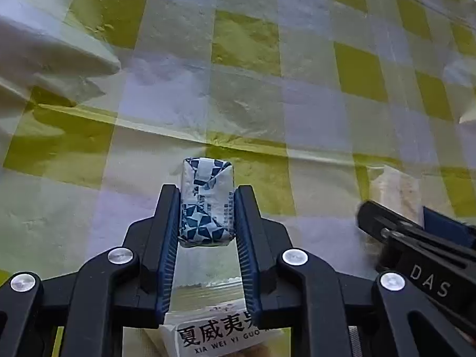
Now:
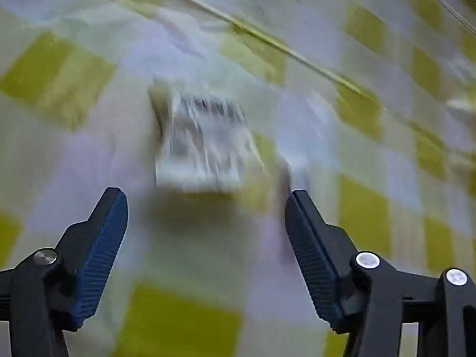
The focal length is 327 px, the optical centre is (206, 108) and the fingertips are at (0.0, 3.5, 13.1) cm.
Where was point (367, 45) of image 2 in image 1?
[369, 96]
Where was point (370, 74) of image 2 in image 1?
[382, 133]
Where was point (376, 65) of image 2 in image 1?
[385, 117]
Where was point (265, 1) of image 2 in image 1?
[238, 91]
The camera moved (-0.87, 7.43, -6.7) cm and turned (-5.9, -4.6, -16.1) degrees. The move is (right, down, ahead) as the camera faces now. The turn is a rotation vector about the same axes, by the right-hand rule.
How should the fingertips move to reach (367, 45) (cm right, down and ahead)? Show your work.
Match in image 1: (369, 96)
Lens distortion: too large to triangulate
Depth by eye ≈ 31.2 cm
Right of the camera ≈ 17.1 cm
Down from the camera ≈ -6.7 cm
From the fingertips = (right, down, depth) − fingertips = (17.1, -6.7, 31.2) − (0.0, 3.5, 13.1) = (17.1, -10.2, 18.1) cm
Is that point where the fingertips would close? no
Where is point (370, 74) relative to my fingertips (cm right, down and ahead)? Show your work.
Match in image 1: (382, 133)
Lens distortion: too large to triangulate
Depth by eye ≈ 29.9 cm
Right of the camera ≈ 16.6 cm
Down from the camera ≈ -3.4 cm
From the fingertips = (right, down, depth) − fingertips = (16.6, -3.4, 29.9) − (0.0, 3.5, 13.1) = (16.6, -6.9, 16.8) cm
Is that point where the fingertips would close? no
